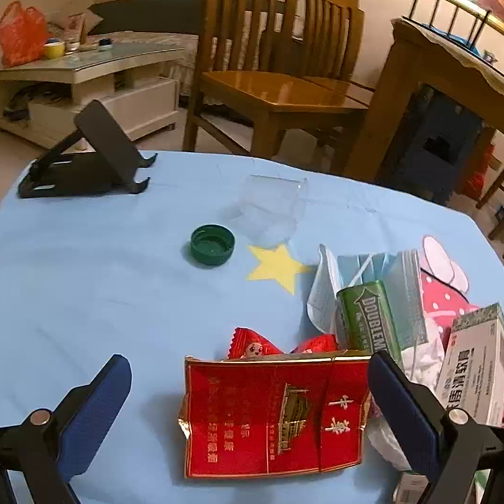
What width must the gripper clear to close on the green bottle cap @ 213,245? The physical width of the green bottle cap @ 213,245 comes out to 3.3 cm.
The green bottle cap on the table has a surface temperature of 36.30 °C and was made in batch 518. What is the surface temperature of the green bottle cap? The surface temperature of the green bottle cap is 36.30 °C.
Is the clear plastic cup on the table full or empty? The clear plastic cup is empty.
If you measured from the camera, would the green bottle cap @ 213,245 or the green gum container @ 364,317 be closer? Of the green bottle cap @ 213,245 and the green gum container @ 364,317, the shallower in depth is the green gum container.
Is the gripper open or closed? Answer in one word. Open
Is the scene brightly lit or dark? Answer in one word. Bright
